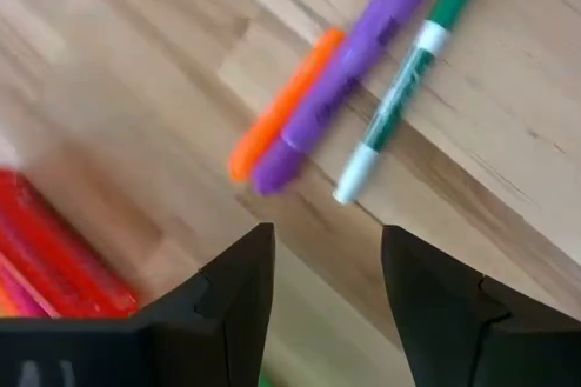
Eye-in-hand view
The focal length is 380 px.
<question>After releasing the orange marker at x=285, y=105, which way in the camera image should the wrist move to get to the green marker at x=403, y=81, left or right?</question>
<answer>Right.</answer>
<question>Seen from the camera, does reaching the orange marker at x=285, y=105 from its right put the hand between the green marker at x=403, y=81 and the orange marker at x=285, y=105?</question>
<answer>Yes.</answer>
